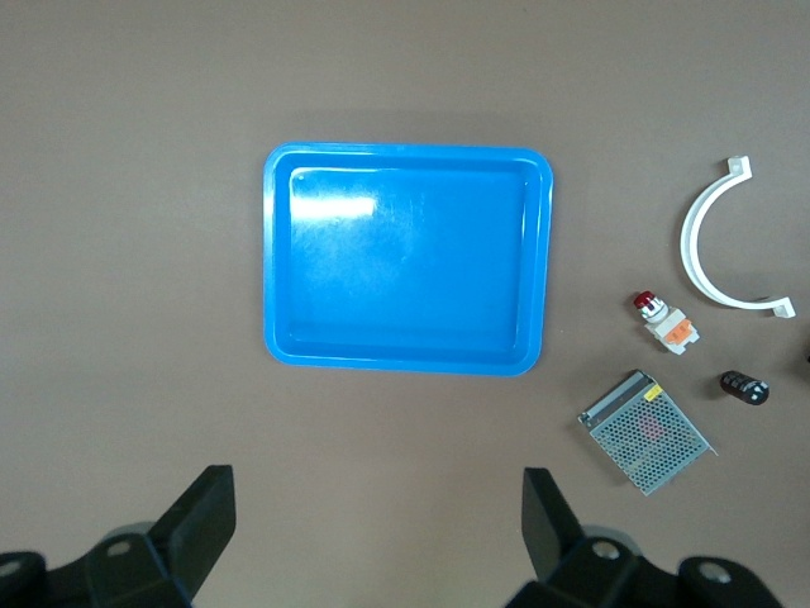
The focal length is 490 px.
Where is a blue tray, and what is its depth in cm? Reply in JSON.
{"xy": [406, 252], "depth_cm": 59.9}
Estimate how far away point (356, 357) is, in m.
0.59
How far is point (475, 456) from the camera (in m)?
0.63
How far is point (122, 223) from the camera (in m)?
0.61
